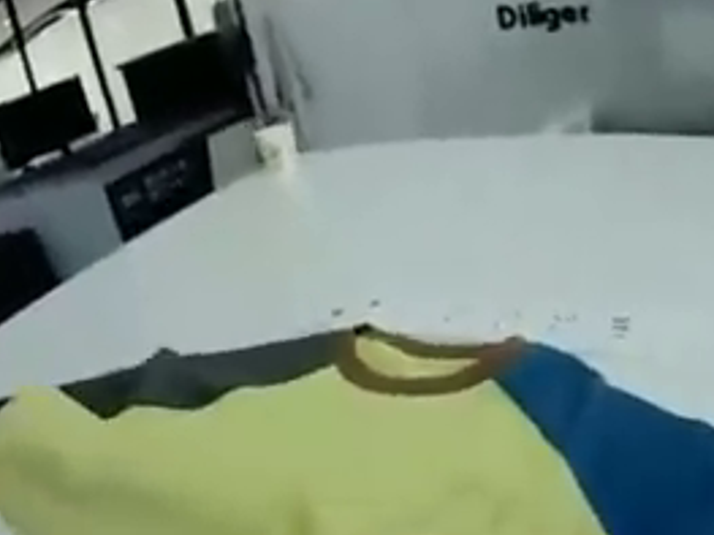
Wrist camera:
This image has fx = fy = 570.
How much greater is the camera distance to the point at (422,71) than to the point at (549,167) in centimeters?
184.0 cm
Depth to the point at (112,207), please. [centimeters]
217.5 cm
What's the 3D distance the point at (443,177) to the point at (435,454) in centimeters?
56.9 cm
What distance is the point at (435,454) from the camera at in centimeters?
31.0 cm
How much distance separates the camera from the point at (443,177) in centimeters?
82.3 cm
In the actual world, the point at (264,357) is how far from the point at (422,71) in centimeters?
241.8 cm
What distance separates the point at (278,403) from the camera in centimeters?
38.6 cm
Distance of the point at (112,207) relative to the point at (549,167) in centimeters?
188.1 cm
